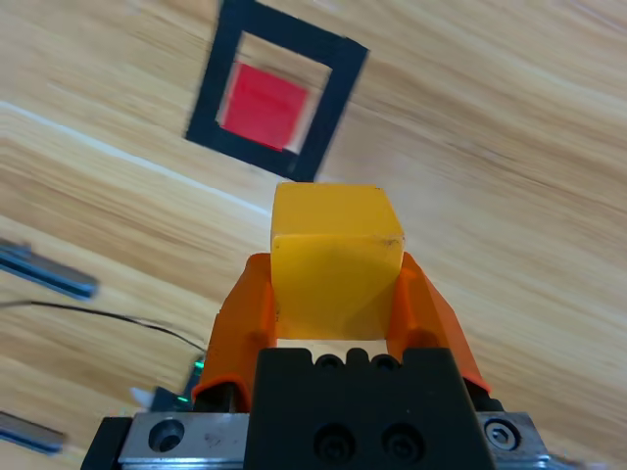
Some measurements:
If the two were slid sideways, each keeping its distance from the camera, until they overlapped in the picture, which of the red cube located at (265, 105) or the yellow cube located at (338, 240) would be on top?
the yellow cube
Does the red cube located at (265, 105) fail to be nearer the camera than the yellow cube located at (338, 240)?
yes
